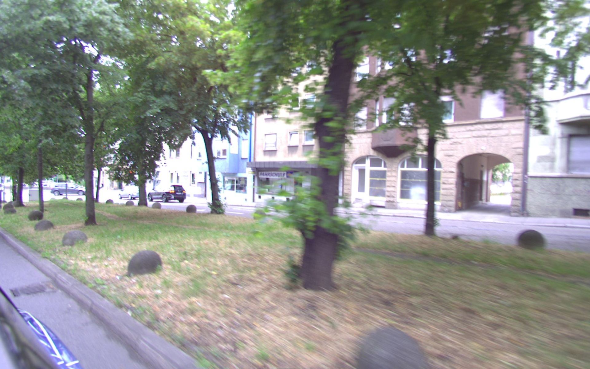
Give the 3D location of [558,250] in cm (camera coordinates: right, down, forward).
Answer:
(508, 123, 581)

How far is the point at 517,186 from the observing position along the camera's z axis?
47.0 feet

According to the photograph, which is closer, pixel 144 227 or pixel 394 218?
pixel 144 227

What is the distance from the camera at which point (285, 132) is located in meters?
24.2

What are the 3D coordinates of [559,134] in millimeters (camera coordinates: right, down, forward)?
(11747, -2077, 13398)

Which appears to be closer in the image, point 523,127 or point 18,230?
point 18,230

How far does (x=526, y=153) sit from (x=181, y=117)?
1511cm

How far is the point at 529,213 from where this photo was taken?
1405cm

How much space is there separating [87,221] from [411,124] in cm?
1587

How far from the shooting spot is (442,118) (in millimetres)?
5803

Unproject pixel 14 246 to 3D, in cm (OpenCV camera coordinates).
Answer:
(-640, 141, 711)

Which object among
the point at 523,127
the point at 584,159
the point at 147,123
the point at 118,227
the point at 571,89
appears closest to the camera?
the point at 571,89

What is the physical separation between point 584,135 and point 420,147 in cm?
670

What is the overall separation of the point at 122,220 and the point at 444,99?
987cm

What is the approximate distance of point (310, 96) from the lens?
3.18 metres

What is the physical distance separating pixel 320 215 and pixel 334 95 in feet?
40.6

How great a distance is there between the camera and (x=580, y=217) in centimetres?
1295

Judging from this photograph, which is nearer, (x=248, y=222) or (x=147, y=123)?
(x=248, y=222)

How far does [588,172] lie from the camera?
12917 millimetres

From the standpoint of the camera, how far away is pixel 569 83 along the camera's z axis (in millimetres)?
6258

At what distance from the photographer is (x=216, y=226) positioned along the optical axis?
894 centimetres

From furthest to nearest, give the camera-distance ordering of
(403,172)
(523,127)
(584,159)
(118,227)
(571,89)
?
(403,172) > (523,127) > (584,159) > (118,227) > (571,89)

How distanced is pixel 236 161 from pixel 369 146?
13.2 meters
